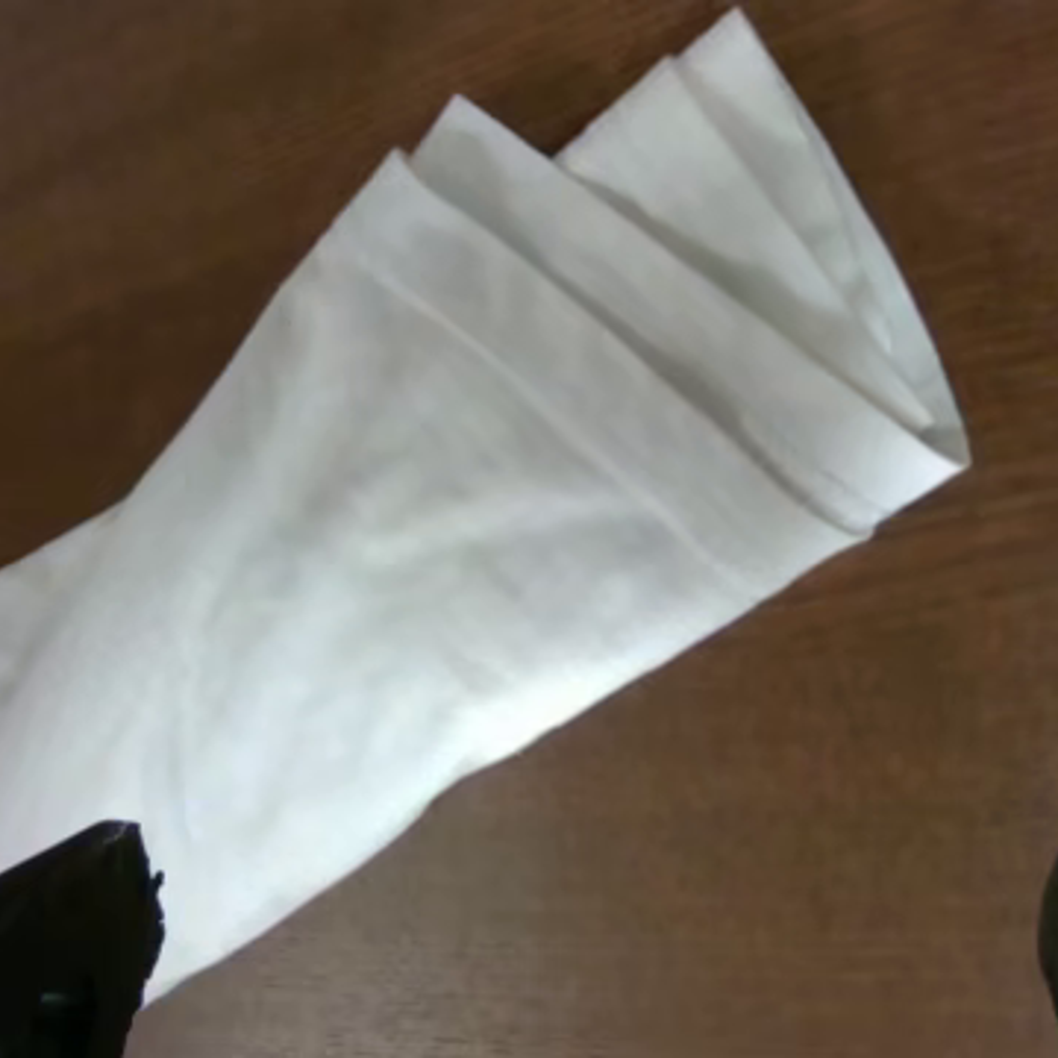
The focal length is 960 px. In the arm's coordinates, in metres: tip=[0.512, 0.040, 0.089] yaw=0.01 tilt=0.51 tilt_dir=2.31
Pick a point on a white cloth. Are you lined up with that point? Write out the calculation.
White cloth: pixel (580, 401)
Going straight down, the gripper lands at: (775, 680)
Offset right in the image ≈ -0.037 m
Offset up in the image ≈ 0.053 m
Image right, in the arm's axes = (cos(yaw), sin(yaw)) = (cos(0.01), sin(0.01)) = (1.000, 0.010)
Image up, in the arm's axes = (-sin(yaw), cos(yaw)) = (-0.010, 1.000)
Move = offset right * image right + offset up * image up = -0.037 * (1.000, 0.010) + 0.053 * (-0.010, 1.000) = (-0.038, 0.053) m
Goal = tip + move = (0.512, 0.040) + (-0.038, 0.053) = (0.474, 0.093) m
Distance to move = sqrt((-0.038)^2 + 0.053^2) = 0.065 m
Lined up (within 0.02 m)? 0.065 >= 0.02, so no
